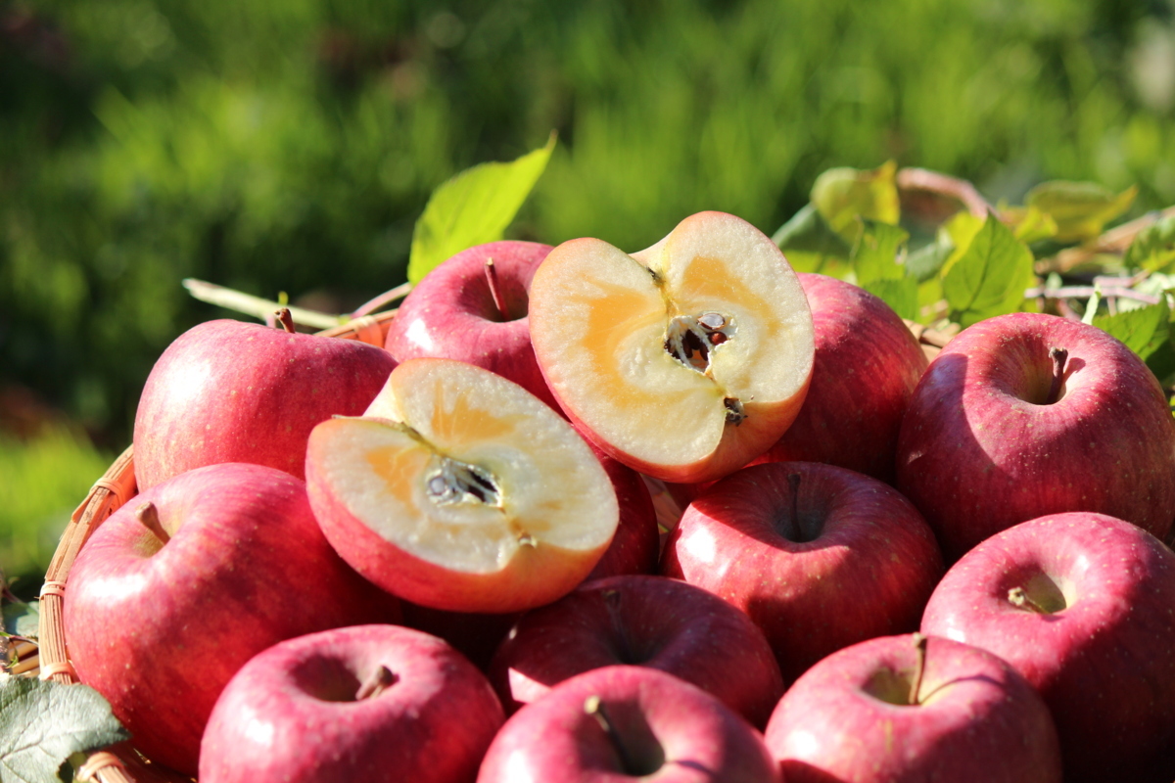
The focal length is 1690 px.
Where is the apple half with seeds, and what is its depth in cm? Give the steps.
Position in the image: (460, 492)
Endpoints: (307, 447), (611, 534)
Size in the image = √((611 − 307)² + (534 − 447)²) = 316 px
Physical size ≈ 7.9 cm
Distance from the camera = focal length × physical size ÷ size in the image = 1690 × 7.9 ÷ 316 = 42.2 cm
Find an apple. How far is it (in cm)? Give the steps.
Position in the image: (202, 596)
Endpoints: (87, 683), (310, 512)
Size in the image = √((310 − 87)² + (683 − 512)²) = 281 px
Physical size ≈ 7.2 cm
Distance from the camera = focal length × physical size ÷ size in the image = 1690 × 7.2 ÷ 281 = 43.3 cm
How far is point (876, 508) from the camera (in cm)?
46.1
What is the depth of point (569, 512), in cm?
42.6
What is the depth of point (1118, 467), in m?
0.466
